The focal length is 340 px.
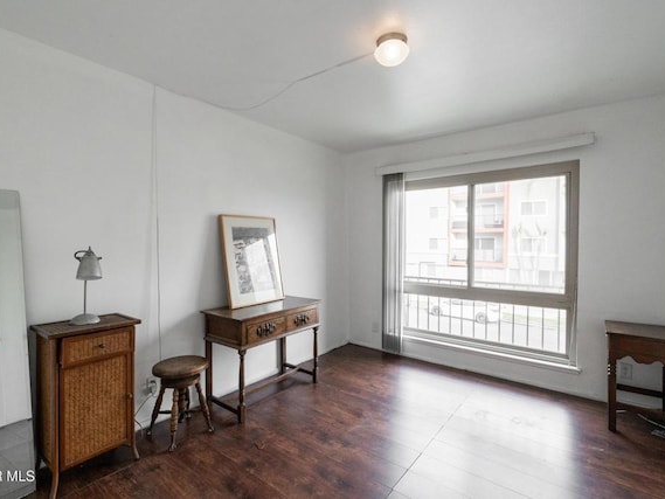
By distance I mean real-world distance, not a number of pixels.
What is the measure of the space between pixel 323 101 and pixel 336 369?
8.69 ft

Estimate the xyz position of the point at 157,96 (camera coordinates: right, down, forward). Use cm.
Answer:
(-131, -114, 248)

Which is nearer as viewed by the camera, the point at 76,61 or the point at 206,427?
the point at 76,61

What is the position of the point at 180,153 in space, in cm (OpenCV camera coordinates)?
(-121, -76, 264)

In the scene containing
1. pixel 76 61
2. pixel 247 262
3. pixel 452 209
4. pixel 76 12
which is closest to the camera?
pixel 76 12

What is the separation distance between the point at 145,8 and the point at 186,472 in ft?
8.31

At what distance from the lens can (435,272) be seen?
13.0ft

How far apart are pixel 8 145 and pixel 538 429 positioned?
12.7 feet

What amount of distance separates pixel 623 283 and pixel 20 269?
4281 millimetres

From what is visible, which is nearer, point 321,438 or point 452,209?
point 321,438

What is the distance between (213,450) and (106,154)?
2.09 m

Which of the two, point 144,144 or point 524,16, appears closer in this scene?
point 524,16

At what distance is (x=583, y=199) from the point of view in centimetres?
302

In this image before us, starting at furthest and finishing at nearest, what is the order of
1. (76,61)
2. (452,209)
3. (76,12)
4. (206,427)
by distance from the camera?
(452,209)
(206,427)
(76,61)
(76,12)

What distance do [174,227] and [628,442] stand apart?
3590 mm

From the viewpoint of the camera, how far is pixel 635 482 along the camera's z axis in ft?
6.44

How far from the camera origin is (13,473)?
5.63ft

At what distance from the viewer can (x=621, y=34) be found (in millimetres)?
1900

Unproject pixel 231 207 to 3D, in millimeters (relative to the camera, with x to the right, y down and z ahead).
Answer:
(-921, -384, 3049)

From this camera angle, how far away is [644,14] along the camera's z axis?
1734 millimetres

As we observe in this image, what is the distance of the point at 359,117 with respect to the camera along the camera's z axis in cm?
316

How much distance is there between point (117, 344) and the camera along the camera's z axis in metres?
1.96

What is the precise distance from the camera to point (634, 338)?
243 cm
